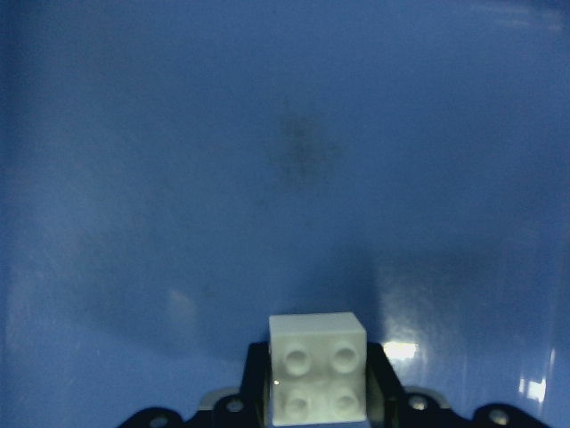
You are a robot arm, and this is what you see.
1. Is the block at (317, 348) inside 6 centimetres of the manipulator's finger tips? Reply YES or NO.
YES
